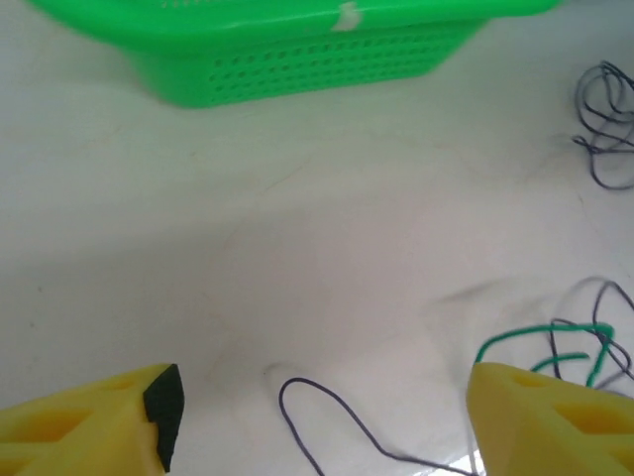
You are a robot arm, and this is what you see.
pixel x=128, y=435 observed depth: 7.1 cm
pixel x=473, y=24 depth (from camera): 19.6 cm
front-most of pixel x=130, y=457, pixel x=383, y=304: pixel x=130, y=457
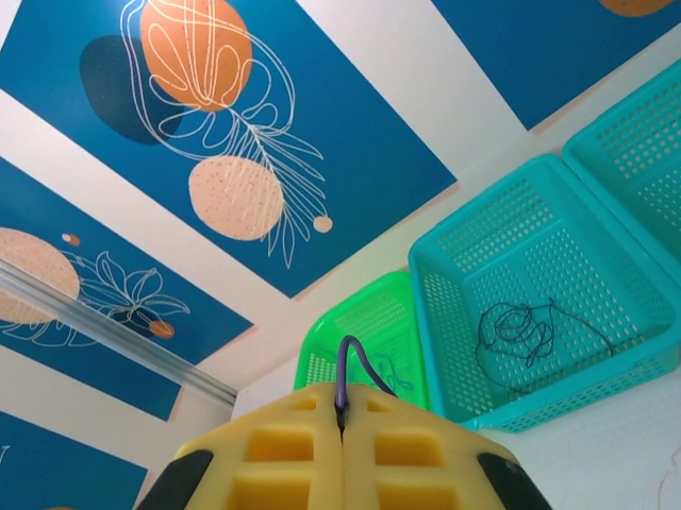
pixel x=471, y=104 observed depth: 59.9 cm
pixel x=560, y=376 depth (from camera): 48.9 cm
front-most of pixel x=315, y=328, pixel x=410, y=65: pixel x=410, y=65
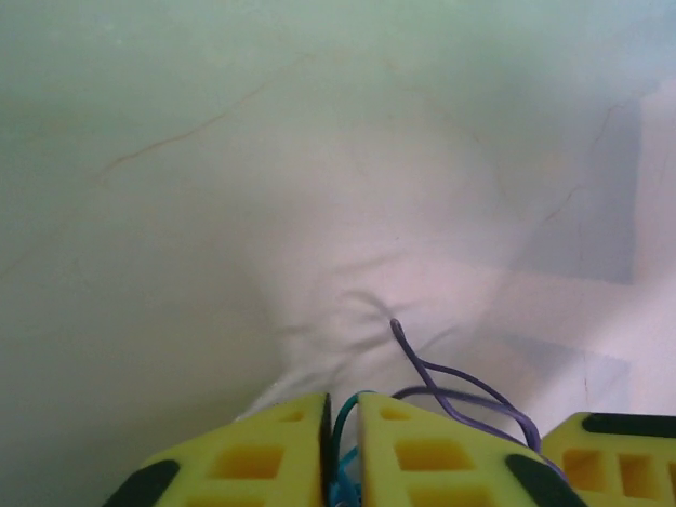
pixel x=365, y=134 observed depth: 11.3 cm
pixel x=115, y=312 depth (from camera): 7.8 cm
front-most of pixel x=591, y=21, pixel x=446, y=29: pixel x=446, y=29
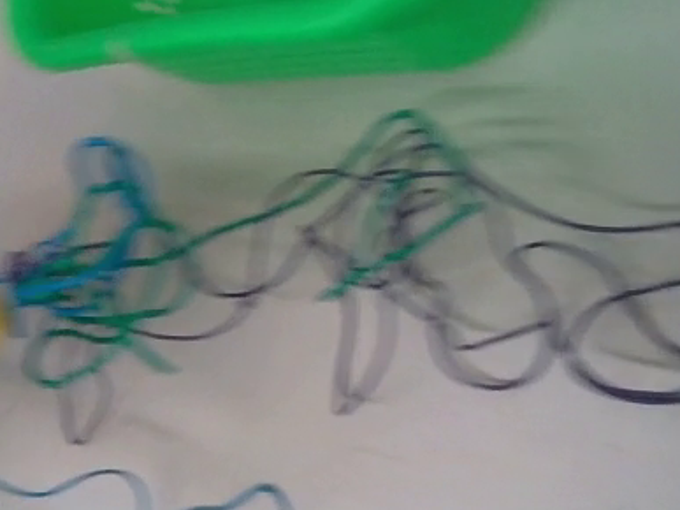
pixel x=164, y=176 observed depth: 37.8 cm
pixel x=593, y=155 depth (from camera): 25.5 cm
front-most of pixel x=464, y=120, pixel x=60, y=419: pixel x=464, y=120
